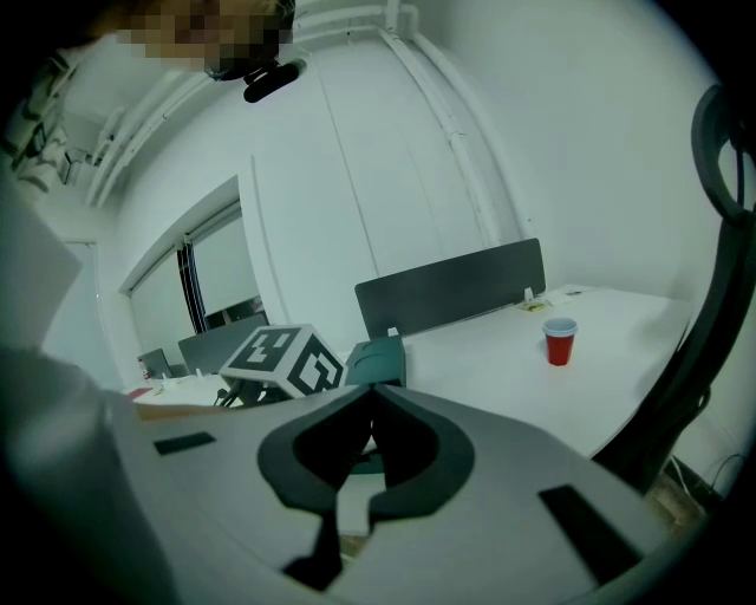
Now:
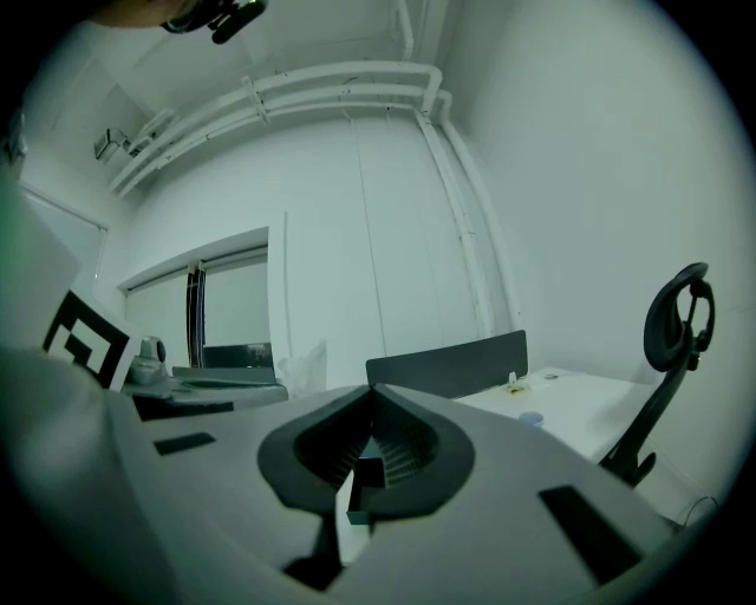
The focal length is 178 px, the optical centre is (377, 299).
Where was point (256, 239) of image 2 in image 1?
[229, 194]
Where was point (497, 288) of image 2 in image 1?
[501, 196]
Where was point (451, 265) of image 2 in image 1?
[443, 172]
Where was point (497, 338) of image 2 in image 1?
[507, 247]
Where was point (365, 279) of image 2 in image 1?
[344, 201]
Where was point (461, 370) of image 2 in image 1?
[467, 286]
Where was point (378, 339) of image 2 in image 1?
[368, 264]
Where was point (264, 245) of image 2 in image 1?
[237, 198]
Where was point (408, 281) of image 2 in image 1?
[393, 195]
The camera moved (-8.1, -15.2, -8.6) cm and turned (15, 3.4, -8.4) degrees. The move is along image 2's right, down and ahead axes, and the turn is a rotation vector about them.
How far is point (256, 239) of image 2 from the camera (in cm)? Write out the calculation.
Match in image 1: (229, 194)
Lens distortion: too large to triangulate
Depth by eye ≈ 98.6 cm
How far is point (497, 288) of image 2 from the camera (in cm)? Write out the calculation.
Match in image 1: (501, 196)
Lens distortion: too large to triangulate
Depth by eye ≈ 93.5 cm
